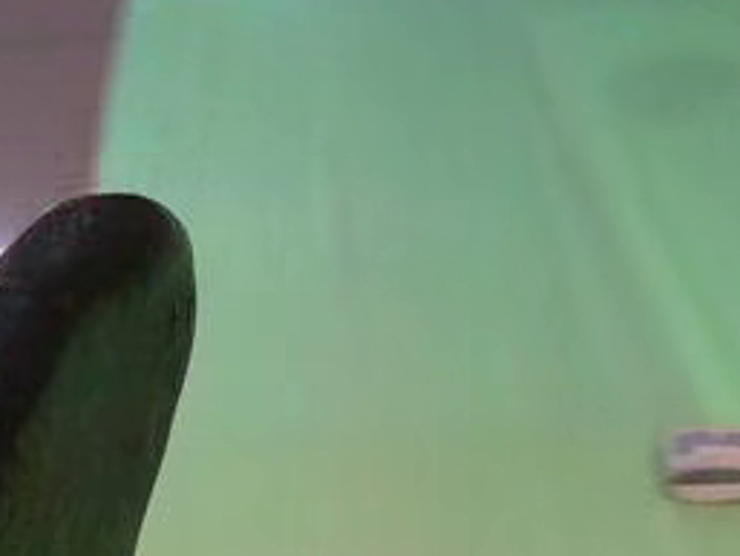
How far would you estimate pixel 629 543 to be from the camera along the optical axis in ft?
0.923

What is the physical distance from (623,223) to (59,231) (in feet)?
0.984

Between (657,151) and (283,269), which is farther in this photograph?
(657,151)

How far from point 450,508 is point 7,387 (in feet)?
0.749

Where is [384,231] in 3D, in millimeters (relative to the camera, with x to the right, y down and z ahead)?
(5, -14, 367)

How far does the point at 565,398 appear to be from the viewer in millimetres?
314

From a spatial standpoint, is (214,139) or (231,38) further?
(231,38)

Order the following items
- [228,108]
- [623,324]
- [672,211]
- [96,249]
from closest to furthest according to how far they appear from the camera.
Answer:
[96,249], [623,324], [672,211], [228,108]

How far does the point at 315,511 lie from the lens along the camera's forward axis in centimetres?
29.0

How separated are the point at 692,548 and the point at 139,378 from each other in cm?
21.9

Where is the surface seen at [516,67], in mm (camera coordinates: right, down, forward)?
(56, -80, 437)

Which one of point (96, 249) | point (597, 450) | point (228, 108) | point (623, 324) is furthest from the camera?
point (228, 108)

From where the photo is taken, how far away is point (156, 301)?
93 mm

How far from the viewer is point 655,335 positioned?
13.02 inches

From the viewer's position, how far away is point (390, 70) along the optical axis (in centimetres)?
43.6

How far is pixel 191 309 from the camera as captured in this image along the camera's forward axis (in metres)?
0.107

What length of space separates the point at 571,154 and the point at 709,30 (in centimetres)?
10.7

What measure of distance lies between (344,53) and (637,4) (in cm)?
12.7

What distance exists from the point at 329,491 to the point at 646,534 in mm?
77

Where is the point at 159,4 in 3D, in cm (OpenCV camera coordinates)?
(-8.5, -11.1, 47.3)

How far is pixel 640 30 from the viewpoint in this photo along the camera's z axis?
0.456 m

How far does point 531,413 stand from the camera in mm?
311

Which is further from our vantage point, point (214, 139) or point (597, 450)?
point (214, 139)
